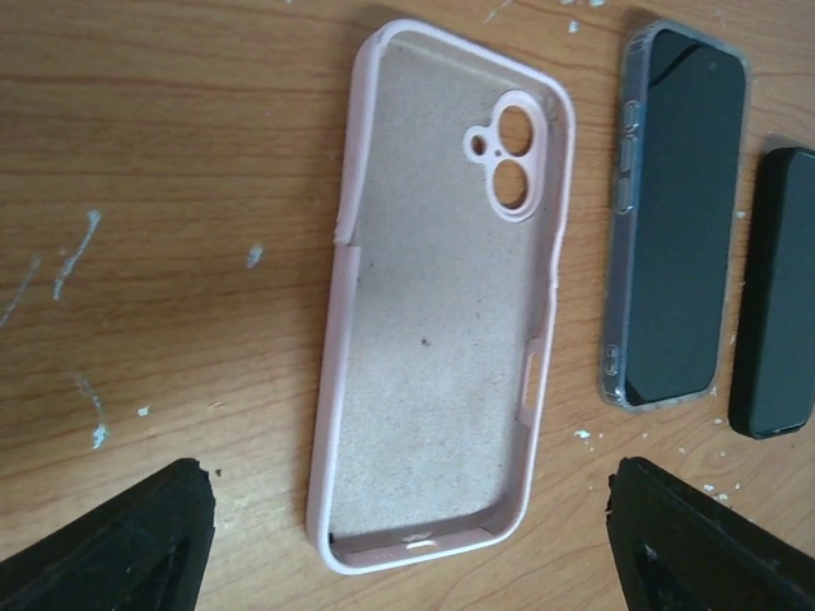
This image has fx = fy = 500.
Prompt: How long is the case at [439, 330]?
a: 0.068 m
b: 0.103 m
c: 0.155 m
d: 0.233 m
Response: c

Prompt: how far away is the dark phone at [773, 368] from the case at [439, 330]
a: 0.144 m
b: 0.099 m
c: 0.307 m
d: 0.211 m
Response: d

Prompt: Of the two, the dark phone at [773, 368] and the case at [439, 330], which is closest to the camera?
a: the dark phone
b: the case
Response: b

